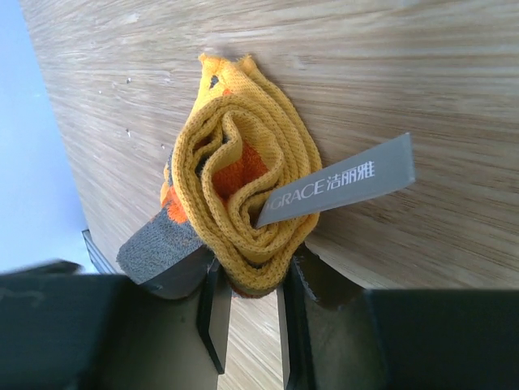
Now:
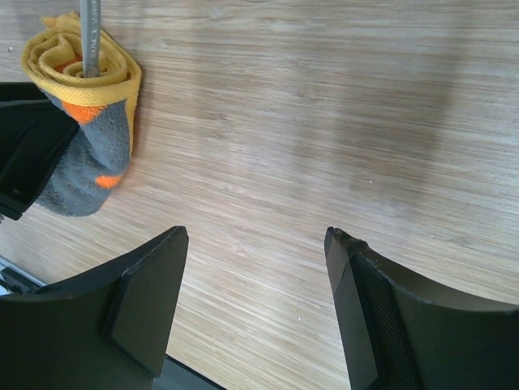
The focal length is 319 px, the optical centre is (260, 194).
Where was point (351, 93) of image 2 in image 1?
out of view
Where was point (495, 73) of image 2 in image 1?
out of view
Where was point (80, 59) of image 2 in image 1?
moved
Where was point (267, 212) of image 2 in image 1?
hidden
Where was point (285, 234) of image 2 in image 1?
out of view
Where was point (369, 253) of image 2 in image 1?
on the gripper
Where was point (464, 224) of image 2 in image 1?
out of view
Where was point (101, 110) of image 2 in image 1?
moved
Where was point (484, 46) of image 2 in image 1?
out of view
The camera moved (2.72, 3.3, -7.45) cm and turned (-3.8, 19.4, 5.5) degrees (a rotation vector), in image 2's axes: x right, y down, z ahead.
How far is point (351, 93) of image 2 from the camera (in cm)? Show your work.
Match in image 1: out of view, so can't triangulate
Depth ≈ 14.9 cm
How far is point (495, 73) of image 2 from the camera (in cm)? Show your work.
Match in image 1: out of view, so can't triangulate
Depth ≈ 12.0 cm
